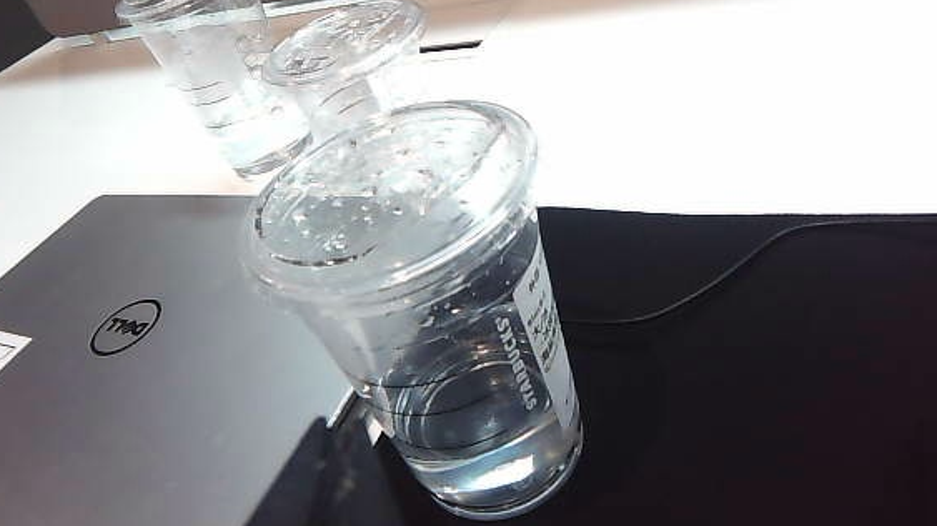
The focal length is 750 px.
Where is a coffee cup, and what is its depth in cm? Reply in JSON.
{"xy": [421, 293], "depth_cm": 19.6}
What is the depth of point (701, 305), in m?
0.30
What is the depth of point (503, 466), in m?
0.24
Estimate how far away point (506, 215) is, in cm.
19.7
